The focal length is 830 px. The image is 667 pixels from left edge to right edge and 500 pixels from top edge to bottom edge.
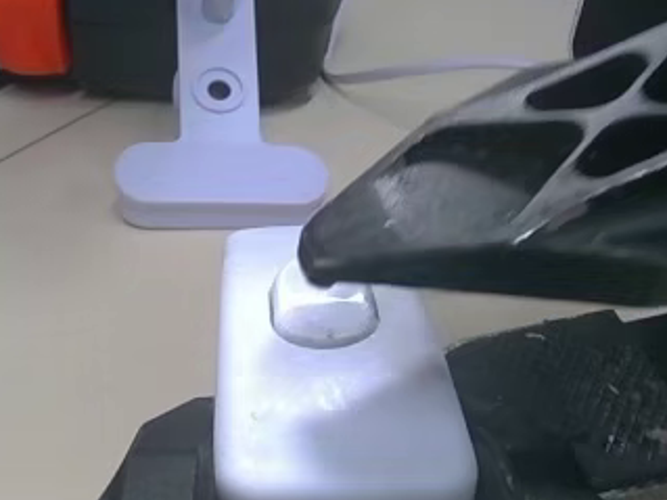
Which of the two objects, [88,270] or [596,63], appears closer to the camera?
[596,63]

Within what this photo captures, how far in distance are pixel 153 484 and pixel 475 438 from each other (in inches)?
1.22

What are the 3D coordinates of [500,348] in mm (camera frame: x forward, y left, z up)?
(129, -26, -15)

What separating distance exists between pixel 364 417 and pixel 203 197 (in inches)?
8.40

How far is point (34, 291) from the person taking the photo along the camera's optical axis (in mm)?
246

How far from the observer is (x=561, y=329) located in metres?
0.130

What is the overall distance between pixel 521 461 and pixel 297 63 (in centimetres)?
32.4

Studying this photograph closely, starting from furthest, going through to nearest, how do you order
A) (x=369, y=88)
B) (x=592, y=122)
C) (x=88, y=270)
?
(x=369, y=88) > (x=88, y=270) > (x=592, y=122)

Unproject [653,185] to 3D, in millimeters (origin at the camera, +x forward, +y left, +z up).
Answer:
(72, -26, 5)

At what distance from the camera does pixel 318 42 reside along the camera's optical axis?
0.385m

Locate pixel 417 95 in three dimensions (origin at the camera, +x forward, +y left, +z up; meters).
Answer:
(0.415, -0.040, 0.074)

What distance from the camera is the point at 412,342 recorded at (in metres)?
0.086

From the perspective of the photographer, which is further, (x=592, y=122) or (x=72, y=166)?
(x=72, y=166)

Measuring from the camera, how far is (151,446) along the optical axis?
7.7 centimetres

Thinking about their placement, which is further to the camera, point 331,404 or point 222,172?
point 222,172

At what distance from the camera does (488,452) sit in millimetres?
76

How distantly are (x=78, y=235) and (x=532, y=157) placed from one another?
0.224 meters

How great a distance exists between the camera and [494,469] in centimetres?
7.4

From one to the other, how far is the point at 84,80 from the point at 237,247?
287mm

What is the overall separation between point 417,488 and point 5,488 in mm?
139

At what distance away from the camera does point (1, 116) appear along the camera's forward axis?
346 millimetres

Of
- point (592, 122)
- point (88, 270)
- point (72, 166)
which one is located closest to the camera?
point (592, 122)

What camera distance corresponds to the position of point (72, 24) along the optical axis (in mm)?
344
